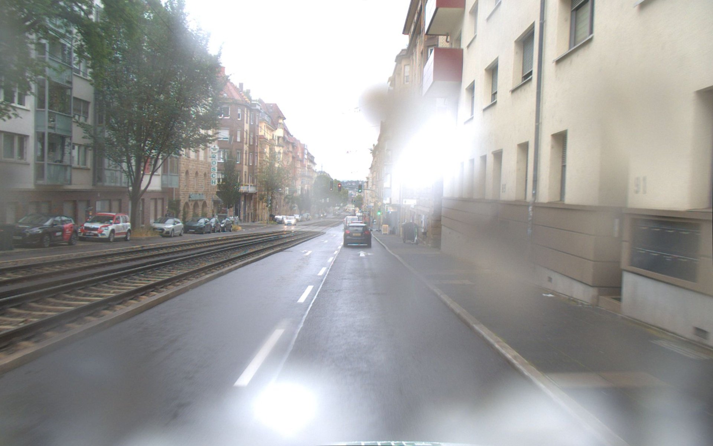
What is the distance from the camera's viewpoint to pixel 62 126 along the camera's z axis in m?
35.9

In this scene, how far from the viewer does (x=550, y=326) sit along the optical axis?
28.0ft

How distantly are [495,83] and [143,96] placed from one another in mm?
23237

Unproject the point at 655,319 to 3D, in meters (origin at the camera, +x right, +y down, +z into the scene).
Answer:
(4.07, 1.32, 8.32)

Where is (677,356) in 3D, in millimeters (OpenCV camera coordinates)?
(3462, 1439, 6595)

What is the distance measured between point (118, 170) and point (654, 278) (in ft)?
140

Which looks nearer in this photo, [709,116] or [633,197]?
[709,116]

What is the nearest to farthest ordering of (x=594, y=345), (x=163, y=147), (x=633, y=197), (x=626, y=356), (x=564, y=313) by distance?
(x=626, y=356), (x=594, y=345), (x=633, y=197), (x=564, y=313), (x=163, y=147)

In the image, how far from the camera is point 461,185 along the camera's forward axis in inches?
998

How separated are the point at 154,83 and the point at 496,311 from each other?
3215 centimetres

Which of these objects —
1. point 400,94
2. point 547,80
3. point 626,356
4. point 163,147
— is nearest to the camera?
point 626,356

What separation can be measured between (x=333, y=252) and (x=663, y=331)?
74.8 ft

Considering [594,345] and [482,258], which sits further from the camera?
[482,258]

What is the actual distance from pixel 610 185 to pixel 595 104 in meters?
1.45

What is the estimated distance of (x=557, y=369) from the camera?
6092mm

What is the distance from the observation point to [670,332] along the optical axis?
25.8ft

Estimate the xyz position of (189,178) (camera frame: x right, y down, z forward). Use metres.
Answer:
(-18.86, -4.19, 65.40)

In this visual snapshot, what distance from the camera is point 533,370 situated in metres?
6.20

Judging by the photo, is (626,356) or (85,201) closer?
(626,356)

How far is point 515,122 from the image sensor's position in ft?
53.5

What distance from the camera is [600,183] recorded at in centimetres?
1041

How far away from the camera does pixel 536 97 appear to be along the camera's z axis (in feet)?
47.7

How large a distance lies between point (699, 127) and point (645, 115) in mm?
1364
